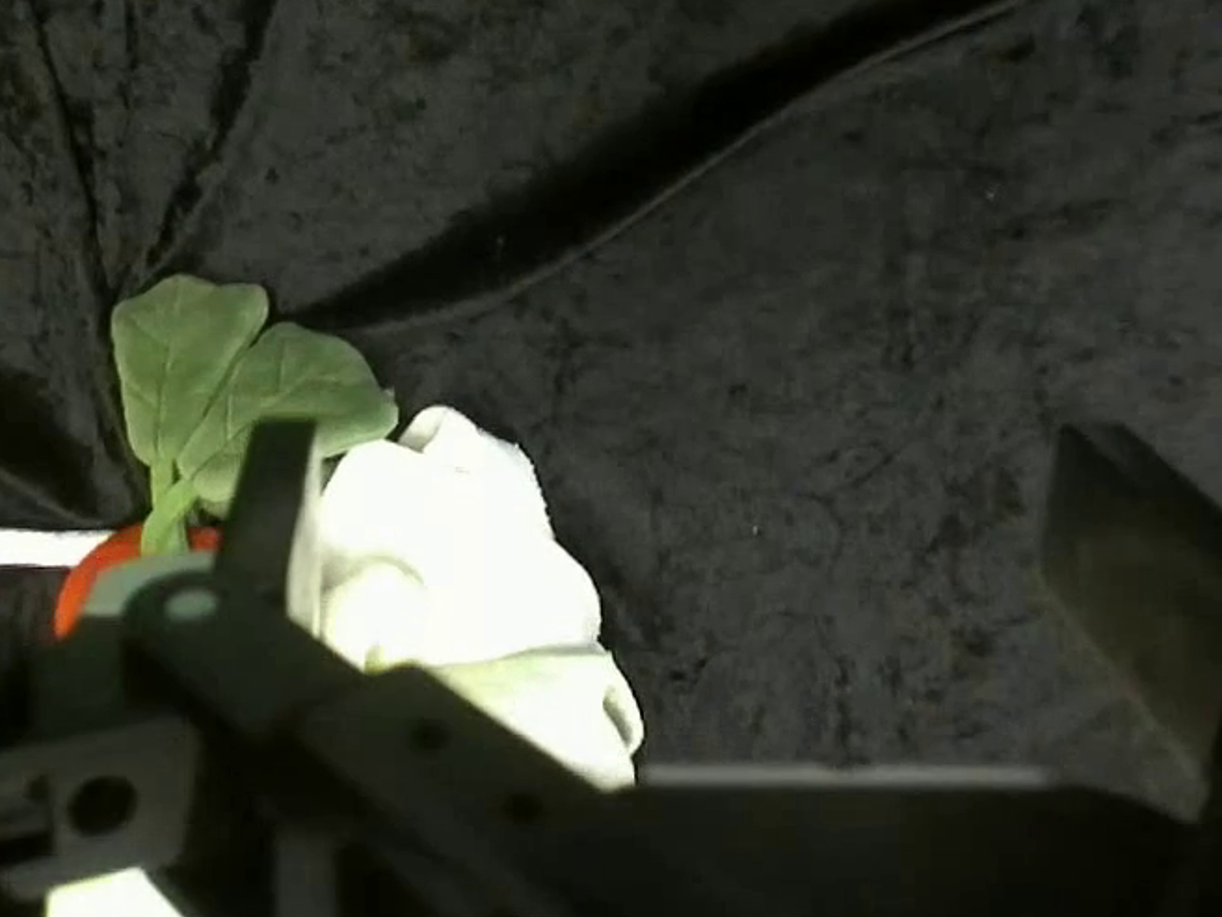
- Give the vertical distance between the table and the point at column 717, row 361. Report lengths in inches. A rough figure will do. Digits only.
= 0
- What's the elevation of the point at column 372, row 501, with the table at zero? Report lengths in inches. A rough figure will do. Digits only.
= 2
